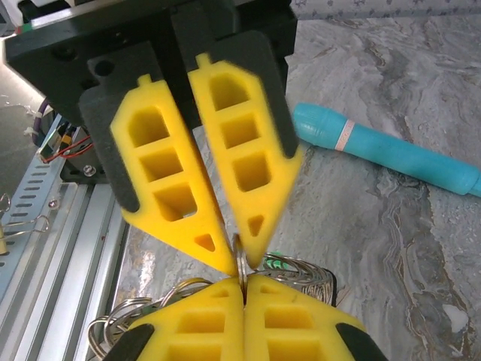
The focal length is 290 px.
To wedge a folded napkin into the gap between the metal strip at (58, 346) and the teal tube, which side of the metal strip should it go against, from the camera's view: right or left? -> Right
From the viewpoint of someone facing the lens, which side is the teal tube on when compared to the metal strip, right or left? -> Left
